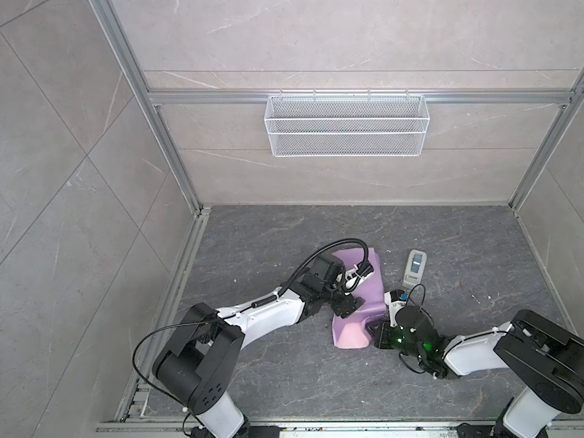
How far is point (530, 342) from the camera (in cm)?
53.3
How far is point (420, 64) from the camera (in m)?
0.880
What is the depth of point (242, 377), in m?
0.852
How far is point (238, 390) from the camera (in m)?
0.830
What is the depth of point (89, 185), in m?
0.746
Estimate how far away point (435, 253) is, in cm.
109.9
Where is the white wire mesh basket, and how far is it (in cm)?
(399, 128), 90.1 cm
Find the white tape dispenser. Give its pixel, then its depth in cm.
(414, 269), 100.9 cm
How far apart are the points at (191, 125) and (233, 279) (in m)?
0.487
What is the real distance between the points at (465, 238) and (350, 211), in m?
0.407
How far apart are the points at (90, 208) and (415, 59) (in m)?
0.862
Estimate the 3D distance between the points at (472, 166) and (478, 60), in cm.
35.5
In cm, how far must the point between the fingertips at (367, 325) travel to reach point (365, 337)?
3.2
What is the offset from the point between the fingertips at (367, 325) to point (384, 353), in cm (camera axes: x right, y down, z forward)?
4.3, 6.8, -2.6
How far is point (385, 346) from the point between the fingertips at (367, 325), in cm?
10.6
